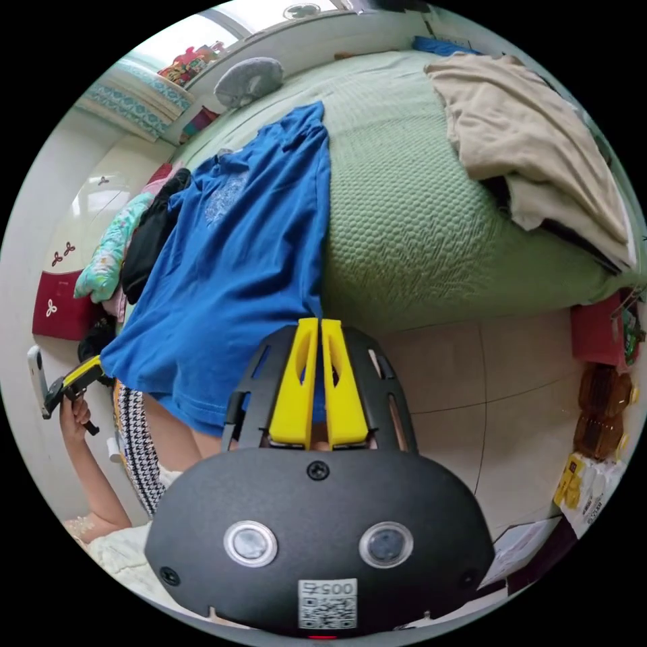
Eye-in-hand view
the spot at pixel [267, 394] vs the spot at pixel [340, 287] nearer: the spot at pixel [267, 394]
closest to lens, the spot at pixel [185, 225] or the spot at pixel [427, 386]: the spot at pixel [185, 225]
3D distance between the spot at pixel [427, 386] and the spot at pixel [267, 394]: 63.3 cm
range to the spot at pixel [443, 243]: 14.6 cm
spatial distance the spot at pixel [356, 279] to the spot at pixel [340, 287]: 2.1 cm
3D dist the spot at pixel [410, 296] to the spot at pixel [185, 225]: 46.1 cm
the spot at pixel [410, 296] depth estimate: 18.3 cm
